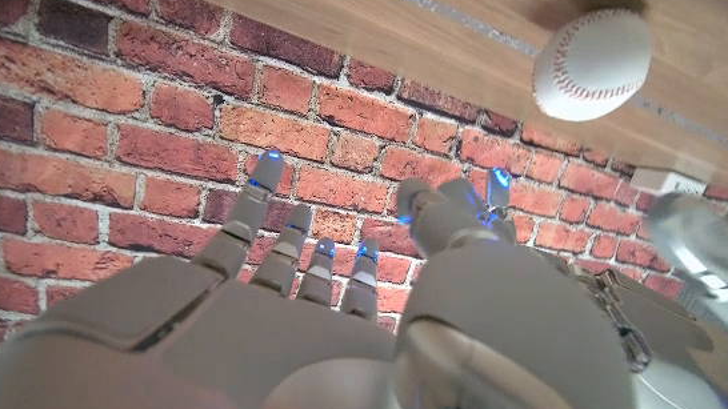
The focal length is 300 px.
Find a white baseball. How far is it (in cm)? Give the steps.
Location: (591, 64)
Edge pixels: (571, 22), (614, 109)
Size in the image = √((614 - 571)² + (109 - 22)²) = 97 px
Physical size ≈ 6.8 cm
Distance from the camera = focal length · physical size / size in the image = 300 · 6.8 / 97 = 21.0 cm
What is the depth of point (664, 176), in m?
0.688
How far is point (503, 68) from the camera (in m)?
0.376
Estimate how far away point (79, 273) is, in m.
0.511
